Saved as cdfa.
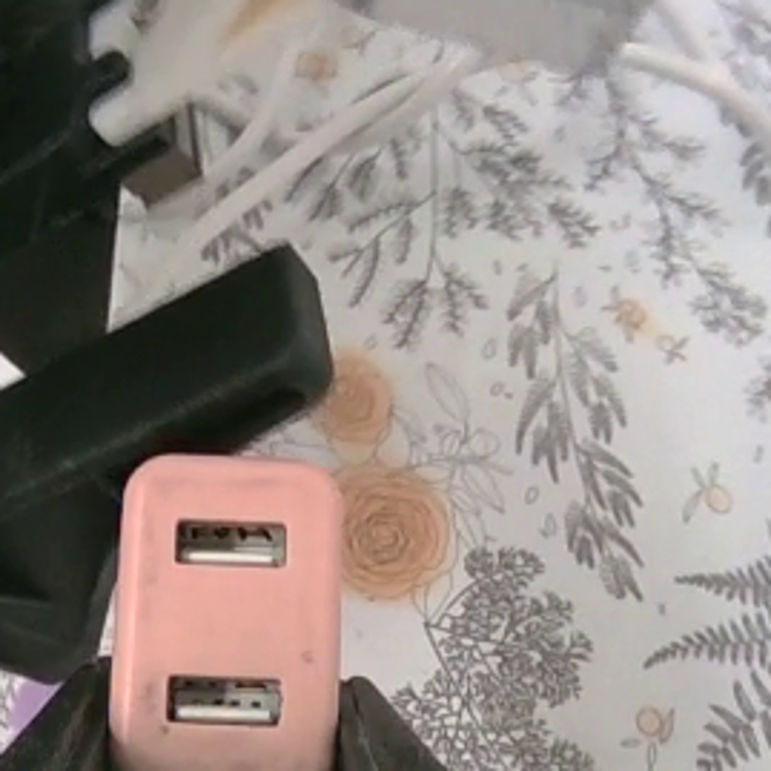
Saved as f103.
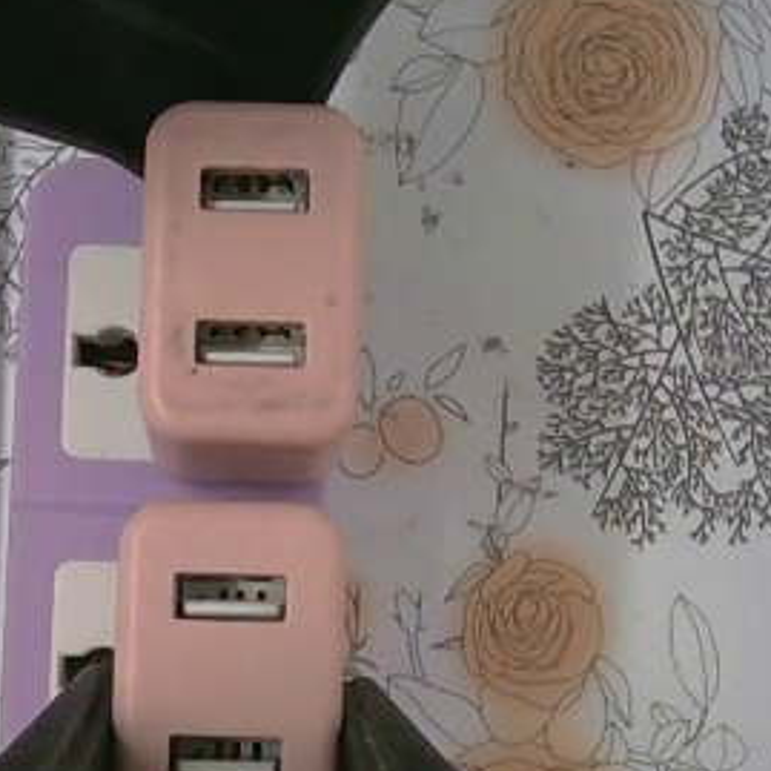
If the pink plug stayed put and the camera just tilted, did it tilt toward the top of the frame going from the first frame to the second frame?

no

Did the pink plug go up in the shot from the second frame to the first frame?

no

